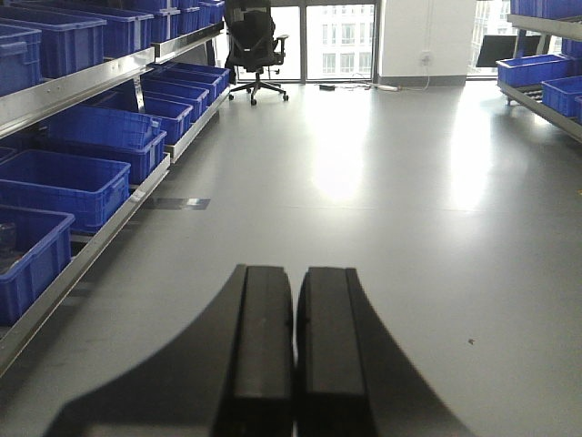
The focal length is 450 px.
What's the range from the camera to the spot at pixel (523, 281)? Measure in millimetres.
1667 mm.
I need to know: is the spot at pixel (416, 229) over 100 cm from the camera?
Yes.
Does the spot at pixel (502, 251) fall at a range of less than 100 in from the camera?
Yes.
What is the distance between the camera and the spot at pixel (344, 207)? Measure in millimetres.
2246 mm.
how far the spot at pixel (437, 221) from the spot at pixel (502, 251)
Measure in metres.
0.321 m.
